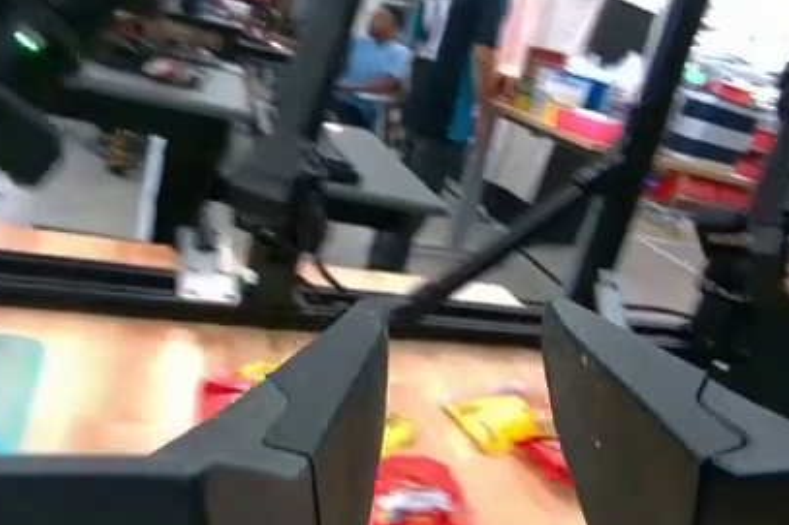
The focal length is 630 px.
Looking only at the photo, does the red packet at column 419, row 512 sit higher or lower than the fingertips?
lower

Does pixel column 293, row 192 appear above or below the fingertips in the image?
above

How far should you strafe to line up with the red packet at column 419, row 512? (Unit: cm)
0.5 centimetres to the left

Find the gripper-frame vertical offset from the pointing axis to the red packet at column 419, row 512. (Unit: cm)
26.5 centimetres down

